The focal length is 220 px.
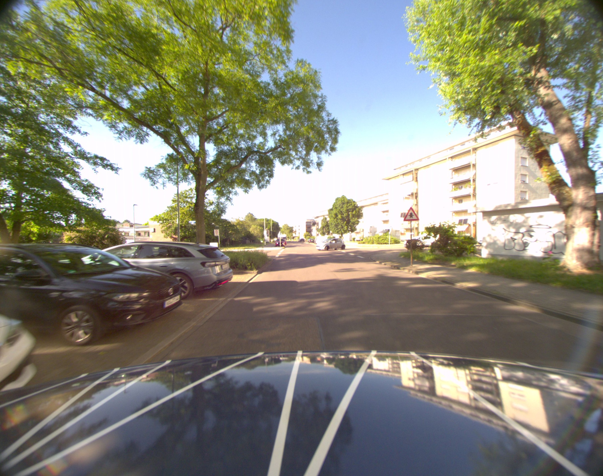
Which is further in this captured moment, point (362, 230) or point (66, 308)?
point (362, 230)

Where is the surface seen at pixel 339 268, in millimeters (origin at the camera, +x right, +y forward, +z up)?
(2064, 11857, -1626)

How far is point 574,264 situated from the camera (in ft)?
23.0

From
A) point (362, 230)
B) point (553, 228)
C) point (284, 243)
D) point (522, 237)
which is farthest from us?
point (362, 230)

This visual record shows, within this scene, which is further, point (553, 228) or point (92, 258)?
point (553, 228)

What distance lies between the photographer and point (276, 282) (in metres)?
8.71

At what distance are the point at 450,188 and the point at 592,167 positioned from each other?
4424 cm

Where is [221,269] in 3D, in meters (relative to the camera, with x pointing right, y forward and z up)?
(-2.29, 6.23, -0.90)

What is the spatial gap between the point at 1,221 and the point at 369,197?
7367 cm

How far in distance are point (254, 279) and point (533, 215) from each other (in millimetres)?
12563

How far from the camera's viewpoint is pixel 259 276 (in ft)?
34.0

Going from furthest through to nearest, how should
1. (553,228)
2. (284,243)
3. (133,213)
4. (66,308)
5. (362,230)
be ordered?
(362,230), (284,243), (133,213), (553,228), (66,308)

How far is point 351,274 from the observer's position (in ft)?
31.5

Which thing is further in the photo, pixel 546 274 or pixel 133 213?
pixel 133 213

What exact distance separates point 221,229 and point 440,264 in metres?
32.1

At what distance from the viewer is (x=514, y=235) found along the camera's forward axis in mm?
10336

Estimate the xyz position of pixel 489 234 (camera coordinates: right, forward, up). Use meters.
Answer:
(9.67, 11.33, 0.17)

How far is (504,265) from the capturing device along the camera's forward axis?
31.3 feet

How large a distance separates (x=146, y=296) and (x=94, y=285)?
894 mm

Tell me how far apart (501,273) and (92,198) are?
845 inches

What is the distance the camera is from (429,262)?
12.4 m

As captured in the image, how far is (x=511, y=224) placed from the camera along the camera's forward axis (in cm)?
1041

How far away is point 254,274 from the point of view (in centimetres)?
1019
